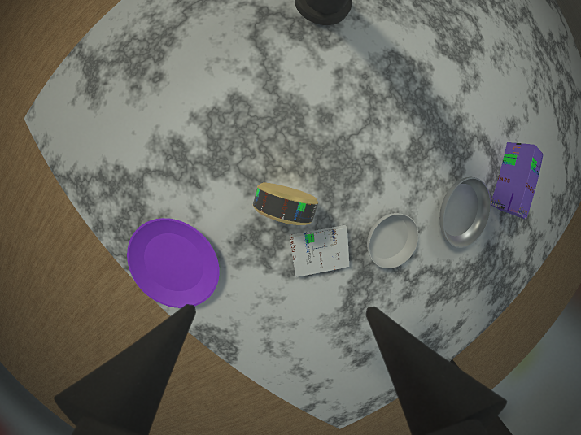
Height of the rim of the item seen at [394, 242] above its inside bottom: 22mm
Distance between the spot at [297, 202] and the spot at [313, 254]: 129mm
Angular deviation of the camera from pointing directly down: 17 deg
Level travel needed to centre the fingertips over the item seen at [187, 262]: 191mm
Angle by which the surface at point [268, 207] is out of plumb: 55 deg
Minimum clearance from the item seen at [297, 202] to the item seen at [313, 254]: 34mm
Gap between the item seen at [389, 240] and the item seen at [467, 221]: 57mm
